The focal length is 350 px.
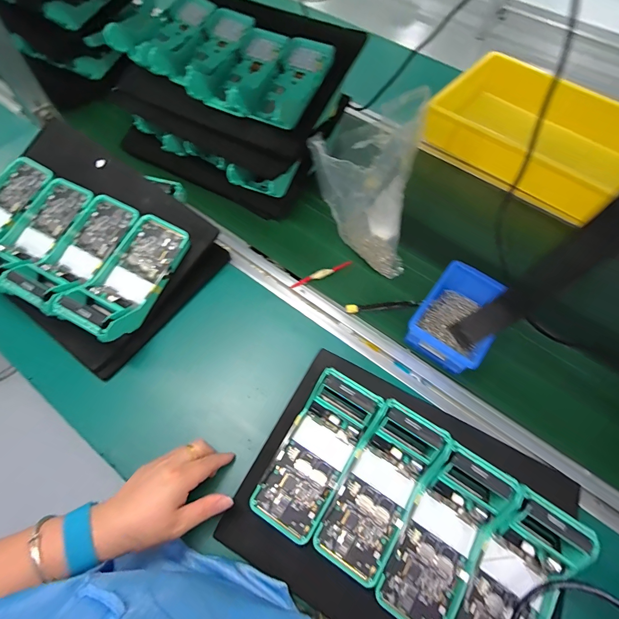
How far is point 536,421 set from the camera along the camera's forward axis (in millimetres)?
733

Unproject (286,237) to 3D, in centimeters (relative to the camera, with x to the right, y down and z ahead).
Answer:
(-4.7, -14.4, 70.1)

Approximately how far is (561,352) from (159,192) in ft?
2.752

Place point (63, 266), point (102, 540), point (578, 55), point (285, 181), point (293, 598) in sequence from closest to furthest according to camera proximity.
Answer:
point (102, 540) → point (293, 598) → point (63, 266) → point (285, 181) → point (578, 55)

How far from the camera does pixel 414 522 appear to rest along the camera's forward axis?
37.7 centimetres

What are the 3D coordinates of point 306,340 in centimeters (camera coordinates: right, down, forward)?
(-0.5, 5.1, 58.2)

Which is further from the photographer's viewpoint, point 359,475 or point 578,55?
point 578,55

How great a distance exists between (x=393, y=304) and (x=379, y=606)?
1.161 ft

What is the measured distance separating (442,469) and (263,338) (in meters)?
0.327

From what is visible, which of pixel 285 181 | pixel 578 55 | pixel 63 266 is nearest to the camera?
pixel 63 266

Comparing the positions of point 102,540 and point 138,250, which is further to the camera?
point 138,250

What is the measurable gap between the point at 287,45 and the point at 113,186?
345mm

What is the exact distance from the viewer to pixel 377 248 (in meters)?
0.561

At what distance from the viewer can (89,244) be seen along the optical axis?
1.589 ft

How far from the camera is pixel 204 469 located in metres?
0.368

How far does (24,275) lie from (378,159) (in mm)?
466

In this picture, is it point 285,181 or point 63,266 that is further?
point 285,181

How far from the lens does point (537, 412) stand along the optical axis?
2.432 ft

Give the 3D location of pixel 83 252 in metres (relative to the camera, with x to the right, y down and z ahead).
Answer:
(-0.311, -0.078, 0.481)

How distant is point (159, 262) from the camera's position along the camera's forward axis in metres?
0.476

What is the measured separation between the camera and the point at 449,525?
1.242ft

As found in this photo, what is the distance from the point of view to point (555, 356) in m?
0.752

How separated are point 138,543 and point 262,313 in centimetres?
34.4
